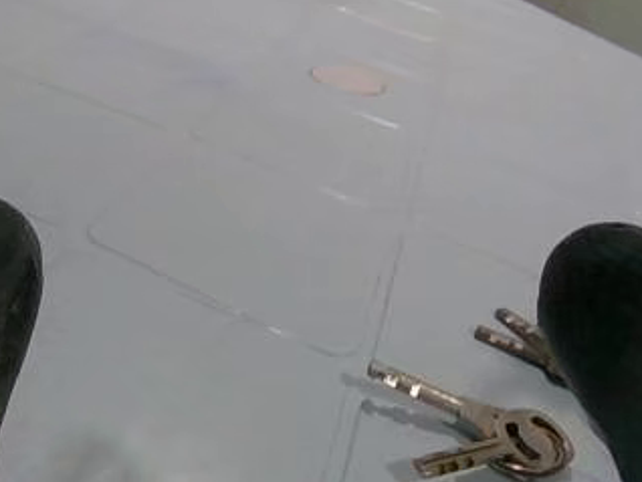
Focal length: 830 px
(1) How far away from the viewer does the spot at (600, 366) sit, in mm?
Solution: 97 millimetres
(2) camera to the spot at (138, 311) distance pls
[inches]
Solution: 10.2 inches
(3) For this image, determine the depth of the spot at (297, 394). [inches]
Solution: 9.6 inches
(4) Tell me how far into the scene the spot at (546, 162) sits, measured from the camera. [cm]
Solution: 46.6 centimetres
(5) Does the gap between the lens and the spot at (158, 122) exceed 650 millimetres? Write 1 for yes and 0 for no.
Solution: 0
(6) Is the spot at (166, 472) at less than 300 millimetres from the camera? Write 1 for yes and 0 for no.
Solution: 1
